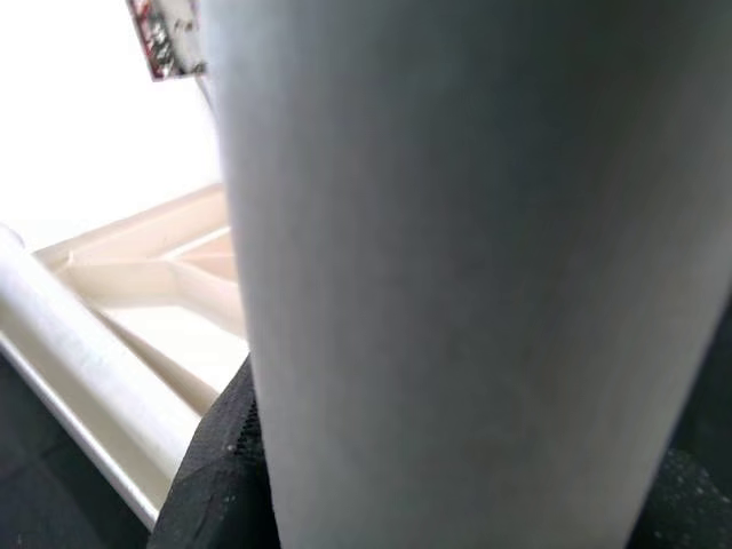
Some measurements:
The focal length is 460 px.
**Which is the more faraway one, pixel (x=213, y=414) or pixel (x=287, y=57)?**
Pixel (x=213, y=414)

**From this vantage point, how far off is pixel (x=206, y=486)? A rough figure will do. Write numbers in words.**
Fifty-eight millimetres

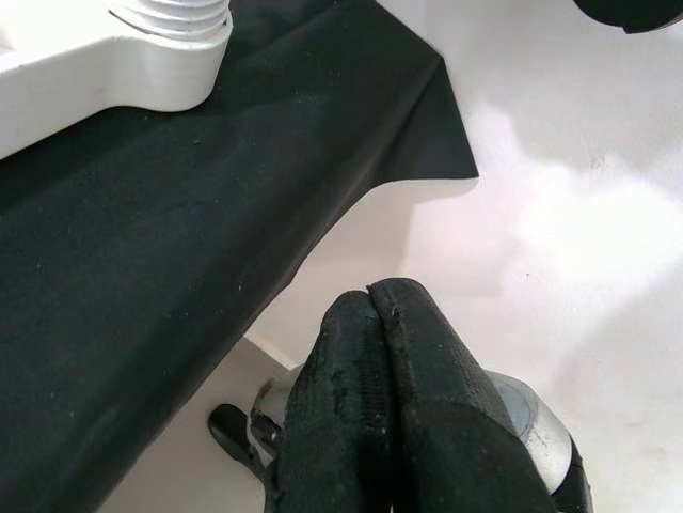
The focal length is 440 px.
**Which is the more faraway one, pixel (x=349, y=40) or pixel (x=503, y=328)?**
Pixel (x=503, y=328)

**From this vantage point, how far off is pixel (x=567, y=448)? A rough figure will do. Write numbers in words.**
Two hundred ninety-seven millimetres

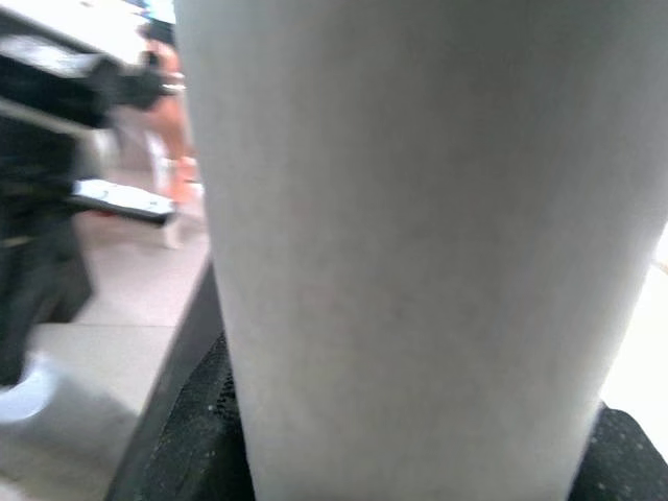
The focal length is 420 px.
**Which is the more faraway one, pixel (x=26, y=293) or pixel (x=650, y=198)?**
Pixel (x=26, y=293)

**From this vantage point, how far off is pixel (x=502, y=158)? A rough figure will do. Write numbers in words.**
Forty millimetres

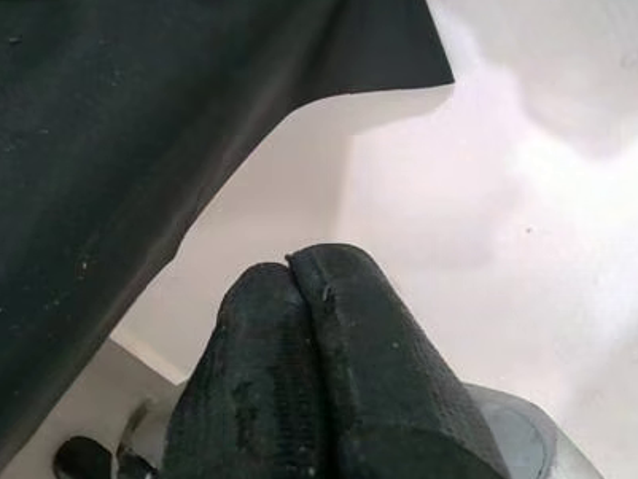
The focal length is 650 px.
**Which is the more faraway one, pixel (x=428, y=51) or pixel (x=102, y=102)?**
Pixel (x=428, y=51)

**From this vantage point, how far off is pixel (x=263, y=64)? A rough figure will do. Write numbers in words.**
Two hundred sixty-one millimetres

